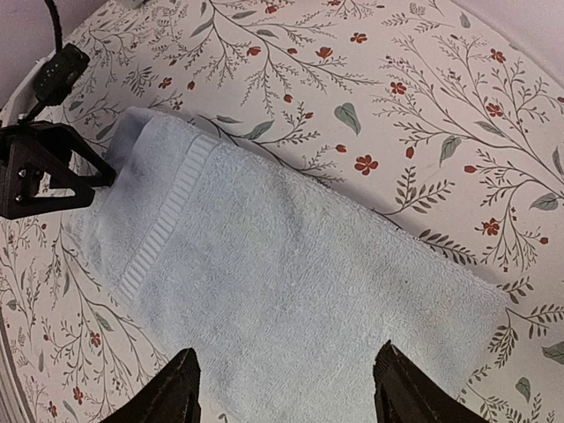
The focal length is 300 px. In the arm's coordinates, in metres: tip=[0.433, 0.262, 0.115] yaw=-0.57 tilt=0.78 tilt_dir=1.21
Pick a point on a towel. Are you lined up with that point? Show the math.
Towel: pixel (245, 263)
Going straight down, the gripper lands at: (318, 334)
Error right in the picture ≈ -0.050 m
Error up in the picture ≈ 0.050 m
Picture right, in the arm's axes = (cos(yaw), sin(yaw)) = (cos(-0.57), sin(-0.57)) = (0.842, -0.540)
Picture up, in the arm's axes = (-sin(yaw), cos(yaw)) = (0.540, 0.842)
Move = error right * picture right + error up * picture up = -0.050 * (0.842, -0.540) + 0.050 * (0.540, 0.842) = (-0.015, 0.069) m
Target = tip + move = (0.433, 0.262) + (-0.015, 0.069) = (0.418, 0.331) m
Distance to move = sqrt((-0.015)^2 + 0.069^2) = 0.071 m
Lined up (within 0.02 m)? 0.071 >= 0.02, so no
